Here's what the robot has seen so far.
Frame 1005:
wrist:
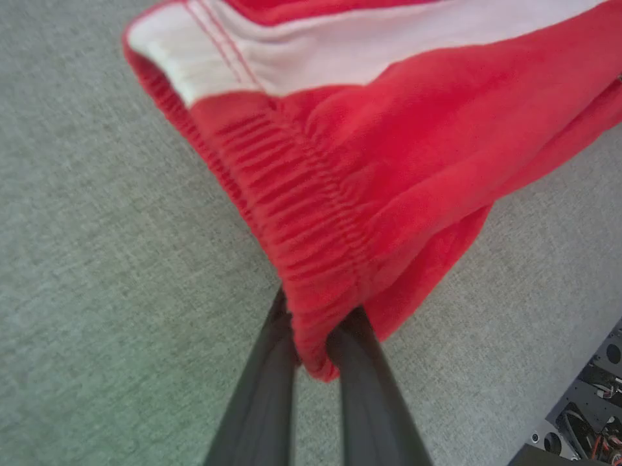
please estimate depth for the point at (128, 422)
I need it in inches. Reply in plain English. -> 4.0in from the camera.
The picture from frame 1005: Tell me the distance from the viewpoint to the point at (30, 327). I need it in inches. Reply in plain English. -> I'd say 3.9in.
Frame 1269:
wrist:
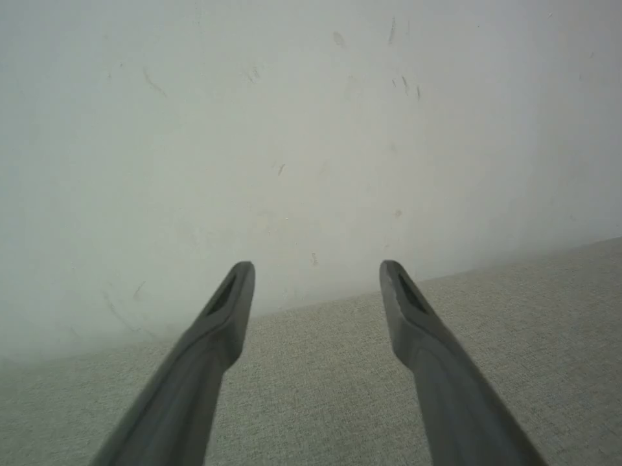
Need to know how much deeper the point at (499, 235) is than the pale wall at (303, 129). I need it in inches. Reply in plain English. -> I'd say 5.2in.
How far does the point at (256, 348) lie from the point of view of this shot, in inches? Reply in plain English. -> Looks like 10.9in.
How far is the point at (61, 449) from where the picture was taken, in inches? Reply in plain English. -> The point at (61, 449) sits about 8.3in away.
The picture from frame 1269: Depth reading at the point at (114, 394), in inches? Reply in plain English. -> 10.1in, roughly.
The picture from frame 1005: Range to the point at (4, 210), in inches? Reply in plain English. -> Its depth is about 4.1in.
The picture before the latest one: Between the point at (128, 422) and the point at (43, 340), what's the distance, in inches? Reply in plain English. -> 1.4in or so.
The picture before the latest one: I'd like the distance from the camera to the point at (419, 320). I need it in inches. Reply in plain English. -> Somewhere near 5.0in.
